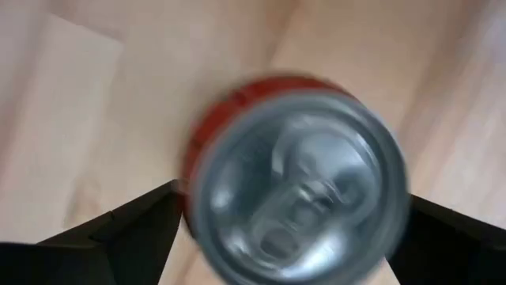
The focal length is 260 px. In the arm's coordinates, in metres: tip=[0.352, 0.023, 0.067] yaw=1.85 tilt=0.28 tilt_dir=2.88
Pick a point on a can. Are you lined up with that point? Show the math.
Can: pixel (294, 169)
Where the gripper would land: (276, 187)
Offset right in the picture: about -0.002 m
Offset up in the picture: about 0.014 m
Picture right, in the arm's axes = (cos(yaw), sin(yaw)) = (cos(1.85), sin(1.85)) = (-0.276, 0.961)
Picture up, in the arm's axes = (-sin(yaw), cos(yaw)) = (-0.961, -0.276)
Move = offset right * picture right + offset up * picture up = -0.002 * (-0.276, 0.961) + 0.014 * (-0.961, -0.276) = (-0.013, -0.006) m
Goal = tip + move = (0.352, 0.023) + (-0.013, -0.006) = (0.339, 0.017) m
Length of the move = sqrt((-0.013)^2 + (-0.006)^2) = 0.014 m
Lined up (within 0.02 m)? 0.014 < 0.02, so yes
